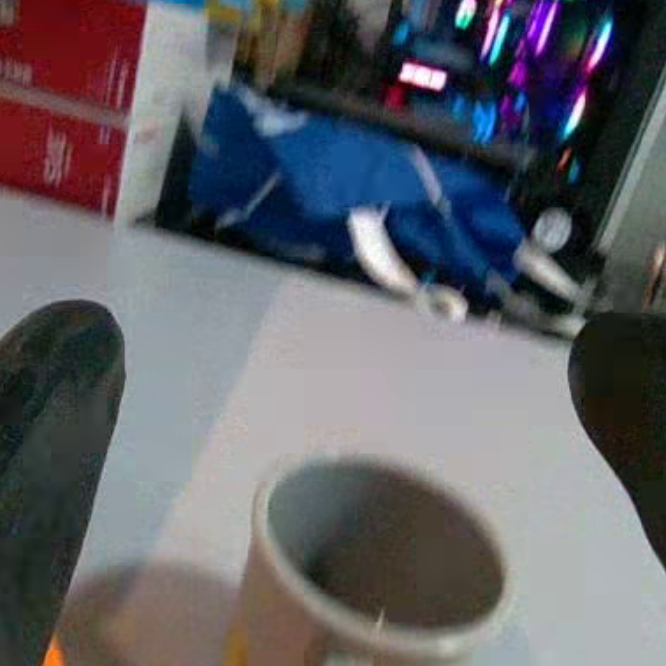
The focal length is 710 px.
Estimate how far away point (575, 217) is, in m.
0.874
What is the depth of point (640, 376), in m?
0.085
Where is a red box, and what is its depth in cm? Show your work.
Pixel: (55, 152)
Endpoints: (33, 192), (57, 103)
Size in pixels = √((57 - 33)² + (192 - 103)²) = 92 px
True size ≈ 8.7 cm
Depth = focal length × true size / size in pixels = 710 × 8.7 / 92 = 67.1 cm
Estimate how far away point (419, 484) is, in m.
0.243
